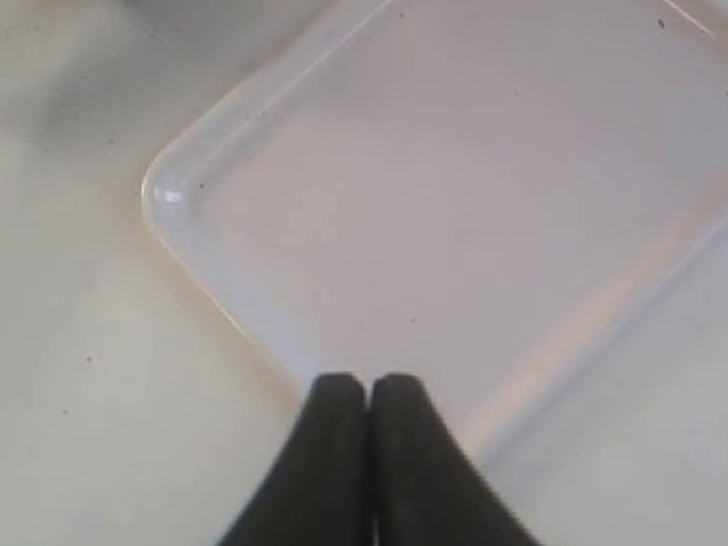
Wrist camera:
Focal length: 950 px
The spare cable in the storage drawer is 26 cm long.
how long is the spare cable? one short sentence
The spare cable is 26 cm long.
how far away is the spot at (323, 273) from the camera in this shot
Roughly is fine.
17 inches
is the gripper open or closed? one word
Closed
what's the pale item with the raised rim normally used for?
holding or carrying things
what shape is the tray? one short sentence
It looks rectangular with rounded corners.
